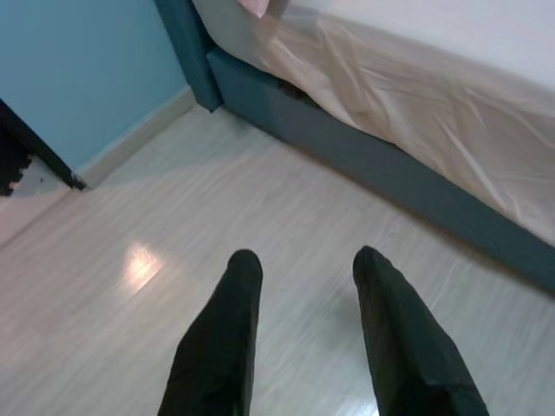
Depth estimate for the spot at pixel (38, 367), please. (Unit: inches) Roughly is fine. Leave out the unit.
29
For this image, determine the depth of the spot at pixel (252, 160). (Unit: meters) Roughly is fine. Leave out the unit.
0.96
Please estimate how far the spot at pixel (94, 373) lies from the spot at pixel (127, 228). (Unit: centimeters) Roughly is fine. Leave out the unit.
34
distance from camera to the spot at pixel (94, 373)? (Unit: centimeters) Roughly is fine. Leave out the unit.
72
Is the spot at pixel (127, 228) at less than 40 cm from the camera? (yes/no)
no
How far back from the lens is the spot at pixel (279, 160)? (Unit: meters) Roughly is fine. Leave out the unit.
0.95
